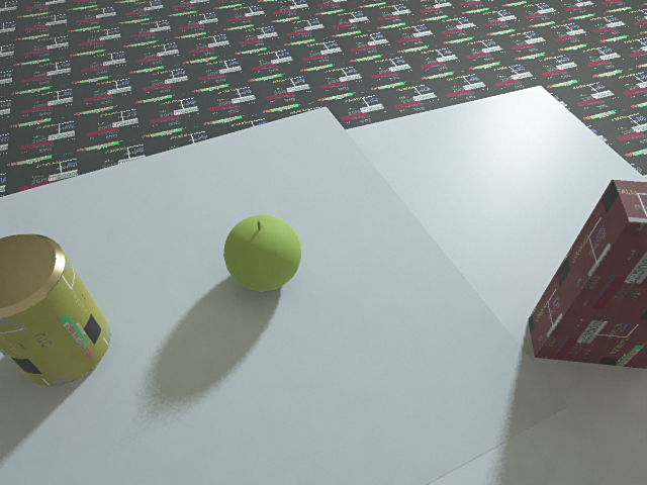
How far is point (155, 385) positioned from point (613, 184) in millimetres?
368

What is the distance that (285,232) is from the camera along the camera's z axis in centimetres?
43.8

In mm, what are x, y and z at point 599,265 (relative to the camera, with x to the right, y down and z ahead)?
(181, 15, 327)

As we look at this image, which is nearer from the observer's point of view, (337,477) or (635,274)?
(635,274)

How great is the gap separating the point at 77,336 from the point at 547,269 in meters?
0.422

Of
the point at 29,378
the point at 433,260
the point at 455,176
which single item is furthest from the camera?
the point at 455,176

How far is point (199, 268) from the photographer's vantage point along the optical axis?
0.487 m

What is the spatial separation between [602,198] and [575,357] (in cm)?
15.4

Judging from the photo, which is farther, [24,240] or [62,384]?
[62,384]

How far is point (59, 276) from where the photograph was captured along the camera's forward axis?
34.8 centimetres

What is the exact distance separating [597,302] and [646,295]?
30 mm

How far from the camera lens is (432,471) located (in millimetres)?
367

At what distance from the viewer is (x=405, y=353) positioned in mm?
429

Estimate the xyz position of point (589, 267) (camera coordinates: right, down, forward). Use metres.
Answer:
(0.181, 0.017, 0.340)

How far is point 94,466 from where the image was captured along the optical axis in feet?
1.210

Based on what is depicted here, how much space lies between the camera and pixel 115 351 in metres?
0.429

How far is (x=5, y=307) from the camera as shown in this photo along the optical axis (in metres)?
0.328

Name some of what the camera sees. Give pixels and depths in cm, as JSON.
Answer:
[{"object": "can", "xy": [47, 312], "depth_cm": 34.7}]
